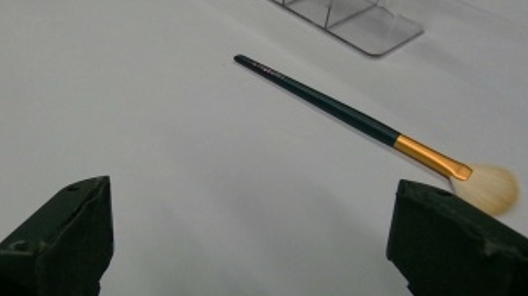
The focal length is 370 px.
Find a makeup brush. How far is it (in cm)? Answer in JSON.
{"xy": [483, 181], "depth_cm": 17.0}
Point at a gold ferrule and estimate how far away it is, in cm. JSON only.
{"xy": [451, 168], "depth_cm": 17.3}
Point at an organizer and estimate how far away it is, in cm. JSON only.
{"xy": [368, 4], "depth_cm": 25.7}
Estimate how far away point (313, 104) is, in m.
0.21
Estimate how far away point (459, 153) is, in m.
0.18
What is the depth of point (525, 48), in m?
0.24
